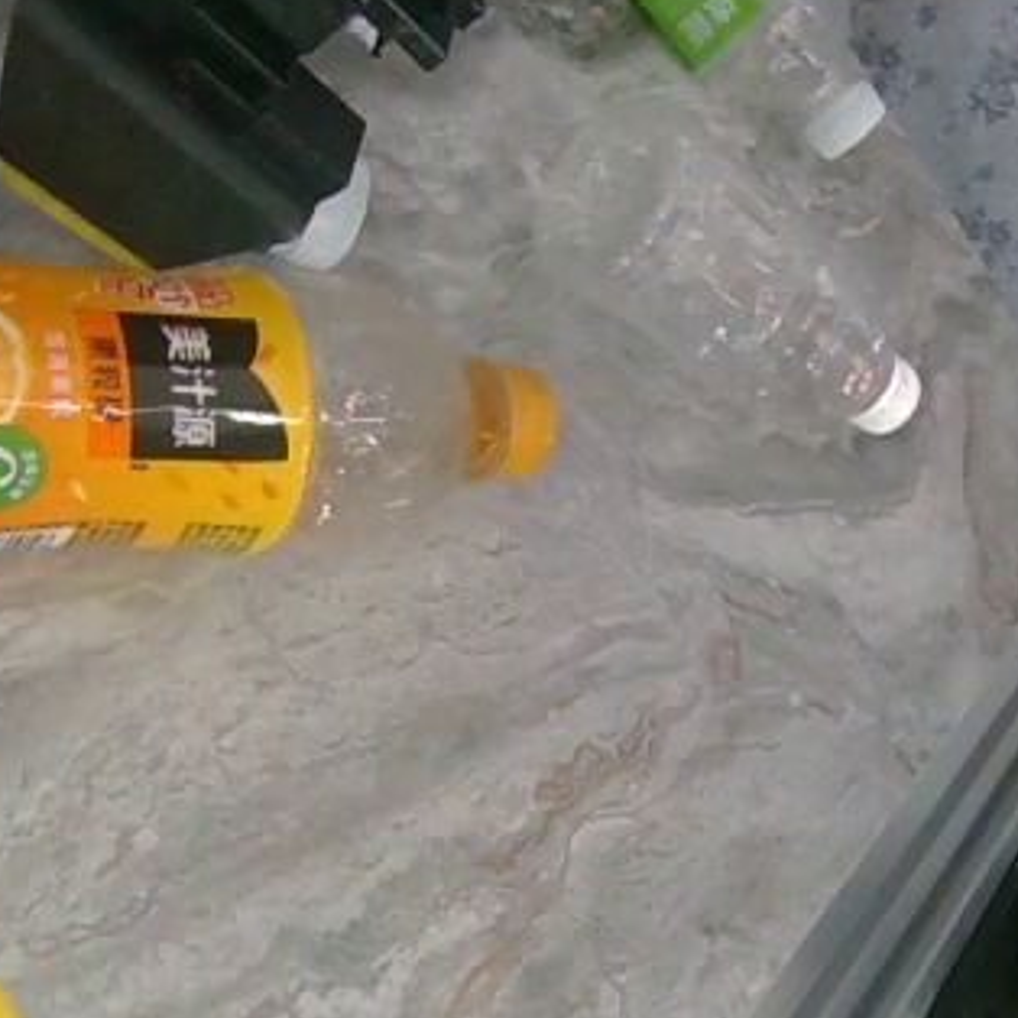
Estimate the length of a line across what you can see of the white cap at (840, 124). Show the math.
True size ≈ 3.3 cm
Opposite edges: (815, 150), (874, 91)
Apparent size = sqrt((874 - 815)^2 + (150 - 91)^2) = 83 px
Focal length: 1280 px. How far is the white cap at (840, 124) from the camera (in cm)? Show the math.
Distance from the camera = focal length * true size / apparent size = 1280 * 3.3 / 83 = 50.9 cm
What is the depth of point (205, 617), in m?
0.293
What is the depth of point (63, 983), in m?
0.244
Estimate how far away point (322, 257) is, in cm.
31.4
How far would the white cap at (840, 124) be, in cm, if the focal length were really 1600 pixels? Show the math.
Distance from the camera = focal length * true size / apparent size = 1600 * 3.3 / 83 = 63.6 cm
